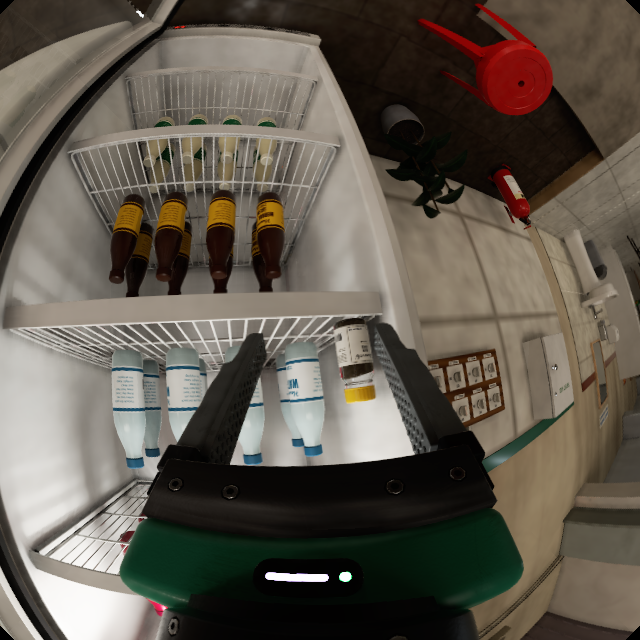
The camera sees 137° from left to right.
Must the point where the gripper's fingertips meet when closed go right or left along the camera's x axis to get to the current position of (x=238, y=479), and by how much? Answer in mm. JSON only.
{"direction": "left", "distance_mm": 19}

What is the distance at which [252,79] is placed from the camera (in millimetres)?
670

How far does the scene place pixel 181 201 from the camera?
445 millimetres

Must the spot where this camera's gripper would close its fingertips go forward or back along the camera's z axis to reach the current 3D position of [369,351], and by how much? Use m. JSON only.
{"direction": "forward", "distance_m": 0.155}

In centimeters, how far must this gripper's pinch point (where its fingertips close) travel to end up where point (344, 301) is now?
15.2

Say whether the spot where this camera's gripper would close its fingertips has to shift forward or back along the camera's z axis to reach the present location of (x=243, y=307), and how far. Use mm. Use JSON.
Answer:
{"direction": "forward", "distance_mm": 106}

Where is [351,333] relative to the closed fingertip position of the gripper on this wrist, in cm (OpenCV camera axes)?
(3.9, 0.3, 15.3)

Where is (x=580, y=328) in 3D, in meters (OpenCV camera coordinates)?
(2.482, 0.081, 1.677)

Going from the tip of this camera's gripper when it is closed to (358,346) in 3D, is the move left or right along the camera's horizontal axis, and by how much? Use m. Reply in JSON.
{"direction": "right", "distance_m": 0.047}

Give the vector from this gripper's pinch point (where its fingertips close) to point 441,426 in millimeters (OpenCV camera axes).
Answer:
(40, 22, -92)

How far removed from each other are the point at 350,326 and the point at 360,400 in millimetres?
90

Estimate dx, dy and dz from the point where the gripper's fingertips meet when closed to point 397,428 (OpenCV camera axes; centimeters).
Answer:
(9.5, 12.0, 13.1)

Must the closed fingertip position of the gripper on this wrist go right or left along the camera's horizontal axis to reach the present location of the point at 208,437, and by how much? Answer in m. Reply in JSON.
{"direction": "left", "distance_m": 0.038}

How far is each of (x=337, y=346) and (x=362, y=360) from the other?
37 millimetres

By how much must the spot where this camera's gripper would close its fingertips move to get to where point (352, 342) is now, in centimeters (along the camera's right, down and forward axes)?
(3.9, 1.4, 15.0)

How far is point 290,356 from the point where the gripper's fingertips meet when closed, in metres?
0.270

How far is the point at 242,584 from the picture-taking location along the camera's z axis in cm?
2.9

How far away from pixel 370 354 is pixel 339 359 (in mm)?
39

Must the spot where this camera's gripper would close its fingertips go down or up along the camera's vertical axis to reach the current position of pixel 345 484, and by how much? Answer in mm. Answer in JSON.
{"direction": "down", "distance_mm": 24}

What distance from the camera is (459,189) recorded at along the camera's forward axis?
824 mm
